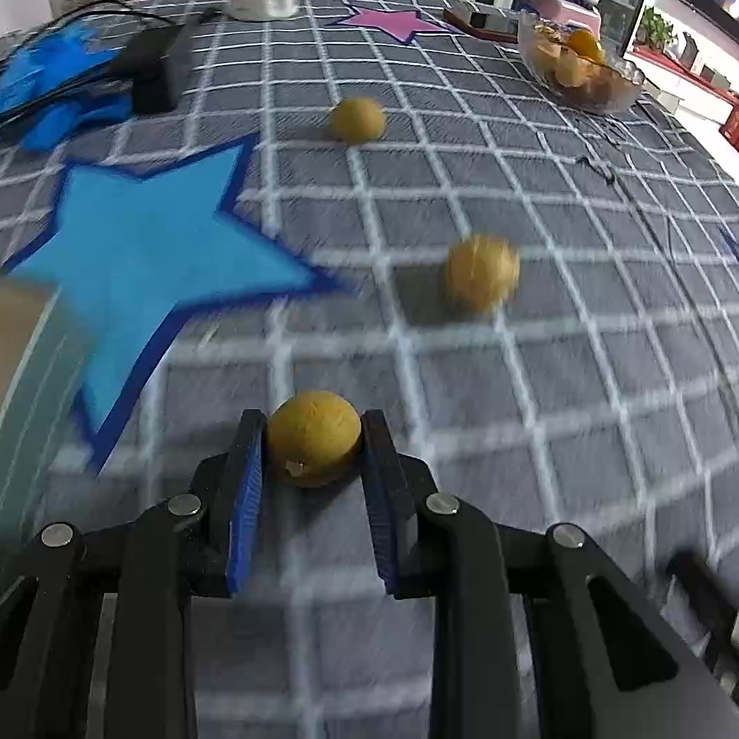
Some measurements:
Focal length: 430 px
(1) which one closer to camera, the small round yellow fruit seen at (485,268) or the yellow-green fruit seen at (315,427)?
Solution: The yellow-green fruit.
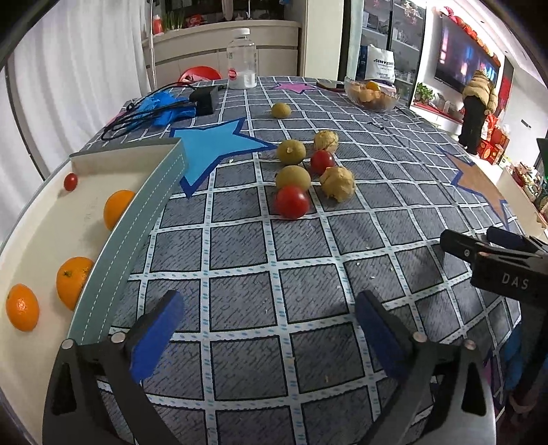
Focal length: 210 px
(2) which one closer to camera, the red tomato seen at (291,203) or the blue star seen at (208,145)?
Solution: The red tomato.
